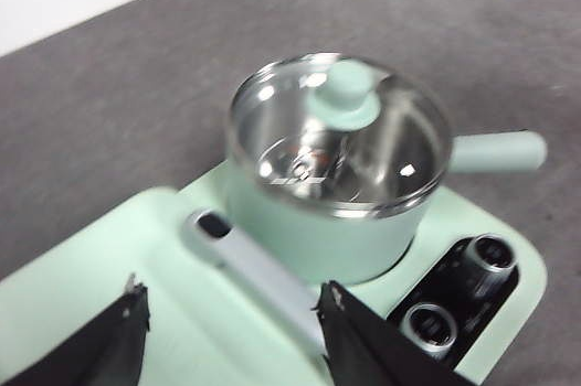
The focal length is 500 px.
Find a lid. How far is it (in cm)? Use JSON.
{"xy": [368, 153], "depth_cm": 39.2}
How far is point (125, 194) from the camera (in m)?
0.498
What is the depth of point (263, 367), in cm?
29.5
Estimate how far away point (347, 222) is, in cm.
30.6
